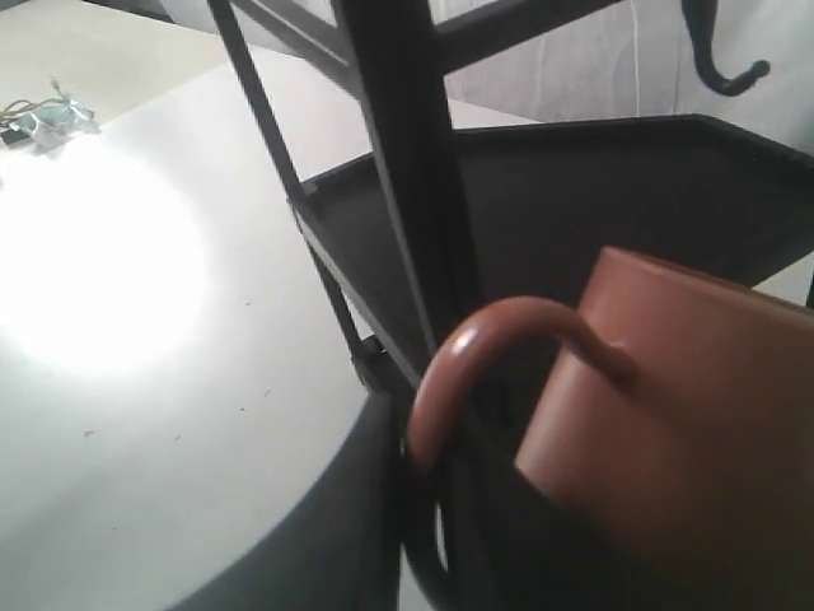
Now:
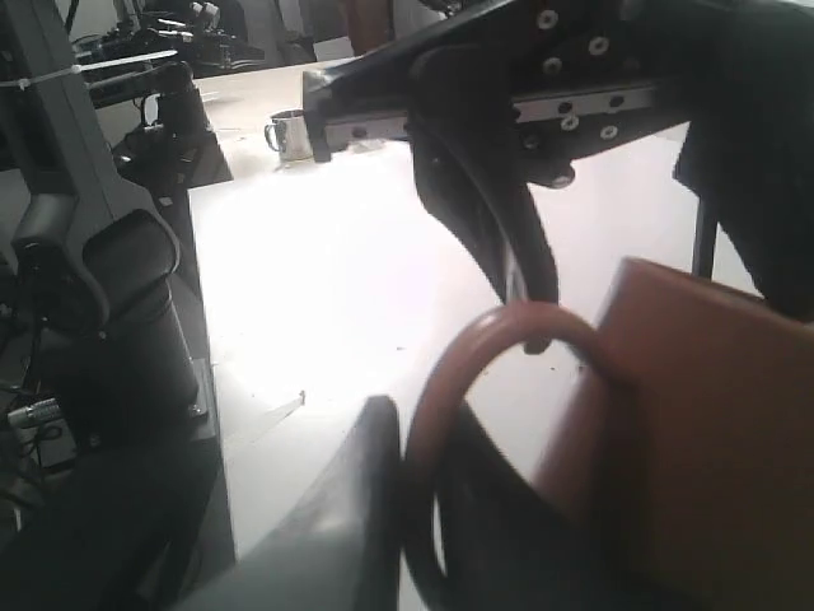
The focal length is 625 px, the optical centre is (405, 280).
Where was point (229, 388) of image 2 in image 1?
out of view
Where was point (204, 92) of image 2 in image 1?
out of view
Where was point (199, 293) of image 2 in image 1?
out of view
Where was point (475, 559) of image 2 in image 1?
on the gripper
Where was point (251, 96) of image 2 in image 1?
out of view
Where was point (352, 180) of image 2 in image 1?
[32, 198]
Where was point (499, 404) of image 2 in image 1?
[189, 472]
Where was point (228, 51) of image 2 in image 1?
out of view
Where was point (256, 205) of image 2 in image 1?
out of view
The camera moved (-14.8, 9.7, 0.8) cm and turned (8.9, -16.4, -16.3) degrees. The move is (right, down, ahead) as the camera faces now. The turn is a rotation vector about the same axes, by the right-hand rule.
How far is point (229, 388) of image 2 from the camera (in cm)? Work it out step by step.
Match in image 1: out of view, so can't triangulate
Depth ≈ 55.3 cm
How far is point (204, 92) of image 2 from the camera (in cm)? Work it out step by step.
Match in image 1: out of view, so can't triangulate
Depth ≈ 225.9 cm
